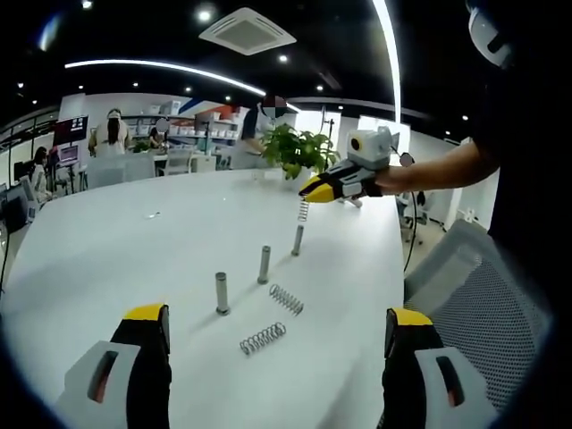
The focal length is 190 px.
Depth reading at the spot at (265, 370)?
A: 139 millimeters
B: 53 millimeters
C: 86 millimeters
A
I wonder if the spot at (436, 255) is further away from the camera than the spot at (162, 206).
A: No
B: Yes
A
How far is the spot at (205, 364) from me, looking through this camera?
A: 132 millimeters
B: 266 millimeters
A
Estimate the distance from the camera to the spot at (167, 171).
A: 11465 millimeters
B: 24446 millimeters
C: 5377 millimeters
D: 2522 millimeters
D
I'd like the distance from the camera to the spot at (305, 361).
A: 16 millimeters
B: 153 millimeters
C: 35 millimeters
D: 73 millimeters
B
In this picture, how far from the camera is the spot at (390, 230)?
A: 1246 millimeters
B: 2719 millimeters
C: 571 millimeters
C
